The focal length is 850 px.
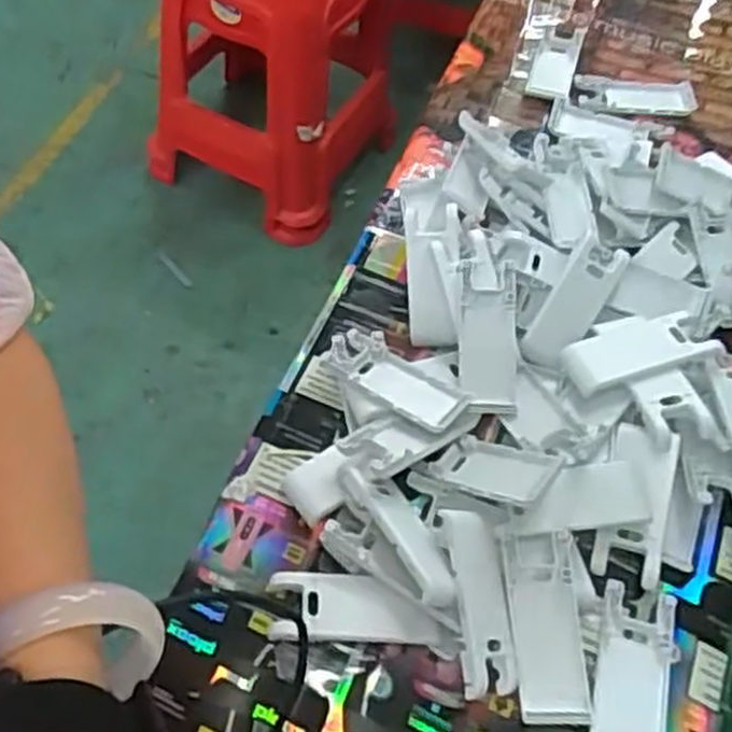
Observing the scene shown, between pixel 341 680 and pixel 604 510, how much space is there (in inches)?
7.42

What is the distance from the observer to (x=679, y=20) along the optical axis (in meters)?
0.848

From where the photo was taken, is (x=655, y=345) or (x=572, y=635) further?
(x=655, y=345)

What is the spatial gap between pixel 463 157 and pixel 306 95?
76.9 centimetres

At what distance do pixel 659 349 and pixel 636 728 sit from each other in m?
0.236

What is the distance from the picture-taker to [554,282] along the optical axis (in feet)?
2.061

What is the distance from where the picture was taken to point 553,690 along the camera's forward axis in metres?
0.525

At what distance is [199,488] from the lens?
1375 mm

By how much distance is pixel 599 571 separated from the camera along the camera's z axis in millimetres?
566

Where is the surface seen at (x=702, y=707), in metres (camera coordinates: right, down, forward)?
(0.188, 0.192, 0.534)

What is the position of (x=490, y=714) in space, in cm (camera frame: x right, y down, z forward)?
(6.8, 19.8, 52.3)

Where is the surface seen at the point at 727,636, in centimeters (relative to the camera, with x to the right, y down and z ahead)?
(21.2, 15.9, 55.9)

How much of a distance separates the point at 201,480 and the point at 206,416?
4.26 inches

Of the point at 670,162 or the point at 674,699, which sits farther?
the point at 670,162

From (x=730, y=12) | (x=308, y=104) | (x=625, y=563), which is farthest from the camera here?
(x=308, y=104)

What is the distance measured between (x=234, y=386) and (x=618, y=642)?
98.8 cm

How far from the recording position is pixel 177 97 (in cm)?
150.7

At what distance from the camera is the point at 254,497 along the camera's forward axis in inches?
22.35

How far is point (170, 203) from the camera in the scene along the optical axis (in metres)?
1.602

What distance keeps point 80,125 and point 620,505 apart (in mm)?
1583

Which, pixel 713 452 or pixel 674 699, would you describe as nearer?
pixel 674 699

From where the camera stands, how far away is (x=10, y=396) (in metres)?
0.314

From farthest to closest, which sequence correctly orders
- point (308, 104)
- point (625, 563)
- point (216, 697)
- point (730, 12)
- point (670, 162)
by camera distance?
point (308, 104), point (730, 12), point (670, 162), point (625, 563), point (216, 697)
